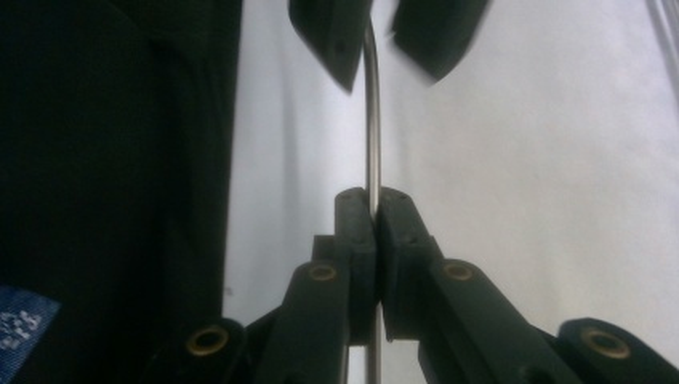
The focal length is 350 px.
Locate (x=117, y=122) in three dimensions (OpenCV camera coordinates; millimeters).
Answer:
(-107, -34, 168)

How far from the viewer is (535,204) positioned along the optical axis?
6.49 inches

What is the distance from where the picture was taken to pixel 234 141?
0.150 m

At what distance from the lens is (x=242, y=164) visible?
147 millimetres

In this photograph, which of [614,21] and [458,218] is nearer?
[458,218]

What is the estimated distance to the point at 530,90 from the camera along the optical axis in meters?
0.182

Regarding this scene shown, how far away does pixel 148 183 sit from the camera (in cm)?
16.6

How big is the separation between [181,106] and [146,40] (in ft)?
0.174

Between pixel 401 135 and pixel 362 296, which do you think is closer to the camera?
pixel 362 296

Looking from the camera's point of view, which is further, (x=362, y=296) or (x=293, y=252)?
(x=293, y=252)

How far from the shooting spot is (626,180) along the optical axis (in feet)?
0.581

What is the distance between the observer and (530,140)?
17.4cm

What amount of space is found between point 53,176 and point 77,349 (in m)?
0.072

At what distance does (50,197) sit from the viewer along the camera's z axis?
142 millimetres

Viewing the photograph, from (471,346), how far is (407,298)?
2.5cm

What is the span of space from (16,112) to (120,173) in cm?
4.7

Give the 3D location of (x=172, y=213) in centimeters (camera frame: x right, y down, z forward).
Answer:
(-8.1, 1.0, 16.9)
